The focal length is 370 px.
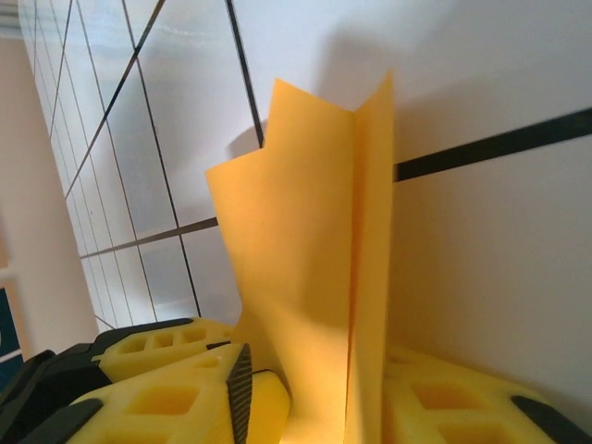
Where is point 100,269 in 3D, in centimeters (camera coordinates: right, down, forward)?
(-24.9, 5.6, 46.3)

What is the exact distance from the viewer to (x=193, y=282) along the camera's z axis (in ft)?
0.662

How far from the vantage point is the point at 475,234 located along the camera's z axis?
0.072 m

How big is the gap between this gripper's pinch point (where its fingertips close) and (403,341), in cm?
2.6

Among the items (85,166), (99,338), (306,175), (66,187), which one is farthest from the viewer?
(66,187)

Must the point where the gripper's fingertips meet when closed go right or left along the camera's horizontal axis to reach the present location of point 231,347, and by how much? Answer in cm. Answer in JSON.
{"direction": "left", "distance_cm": 1.7}

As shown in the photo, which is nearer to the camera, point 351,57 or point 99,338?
point 351,57

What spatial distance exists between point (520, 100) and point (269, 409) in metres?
0.104

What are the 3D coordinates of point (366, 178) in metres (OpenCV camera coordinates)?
(0.015, -0.010, 0.077)

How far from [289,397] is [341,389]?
0.033 m

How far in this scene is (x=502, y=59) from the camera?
0.202 ft

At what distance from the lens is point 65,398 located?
0.134 m

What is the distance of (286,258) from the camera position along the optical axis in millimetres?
98

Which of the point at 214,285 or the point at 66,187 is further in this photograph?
the point at 66,187

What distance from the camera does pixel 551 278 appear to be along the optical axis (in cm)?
6.3

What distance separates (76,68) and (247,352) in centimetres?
34.6

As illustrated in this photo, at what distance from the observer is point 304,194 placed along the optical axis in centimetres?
8.8

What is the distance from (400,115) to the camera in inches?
3.11

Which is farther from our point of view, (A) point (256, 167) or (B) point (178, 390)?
(A) point (256, 167)

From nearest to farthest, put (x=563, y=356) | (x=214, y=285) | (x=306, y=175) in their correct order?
(x=563, y=356)
(x=306, y=175)
(x=214, y=285)

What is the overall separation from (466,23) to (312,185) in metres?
0.043

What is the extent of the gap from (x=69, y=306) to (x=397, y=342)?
68.0 centimetres

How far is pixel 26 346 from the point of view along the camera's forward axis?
0.587 meters

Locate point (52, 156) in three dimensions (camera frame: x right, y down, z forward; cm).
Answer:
(-42.1, -12.0, 62.6)

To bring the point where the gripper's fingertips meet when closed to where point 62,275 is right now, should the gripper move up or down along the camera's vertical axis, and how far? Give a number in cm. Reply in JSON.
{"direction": "down", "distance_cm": 5.0}

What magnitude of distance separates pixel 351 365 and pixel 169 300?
18.6 centimetres

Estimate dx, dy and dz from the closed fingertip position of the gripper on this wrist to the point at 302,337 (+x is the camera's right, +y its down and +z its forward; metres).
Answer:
(0.000, -0.003, 0.009)
